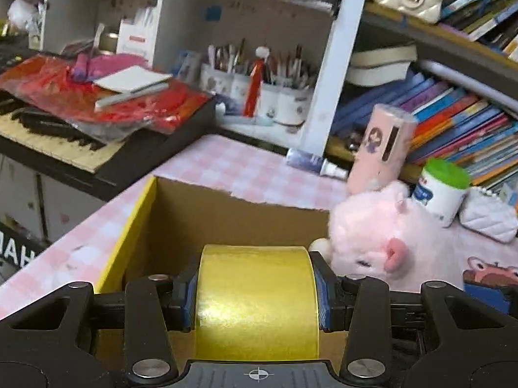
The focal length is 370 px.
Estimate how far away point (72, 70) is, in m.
0.693
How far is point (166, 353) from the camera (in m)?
0.064
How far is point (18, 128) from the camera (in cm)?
57.0
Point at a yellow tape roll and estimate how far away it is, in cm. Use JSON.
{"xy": [258, 305], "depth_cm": 10.2}
